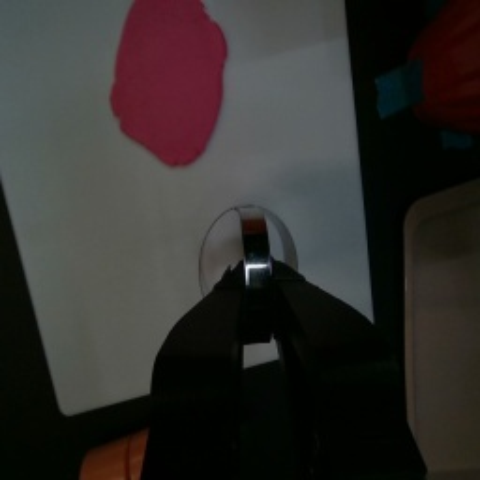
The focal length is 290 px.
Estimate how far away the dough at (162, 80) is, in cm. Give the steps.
Real size ≈ 7.6 cm
Opposite edges: (114, 76), (222, 87)
Size in pixels = sqrt((222 - 114)^2 + (87 - 76)^2) = 109 px
Depth = focal length * real size / size in pixels = 290 * 7.6 / 109 = 20.2 cm
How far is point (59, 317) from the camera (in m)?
0.22
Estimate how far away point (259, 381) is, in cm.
24.7
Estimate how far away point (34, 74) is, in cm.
20.0
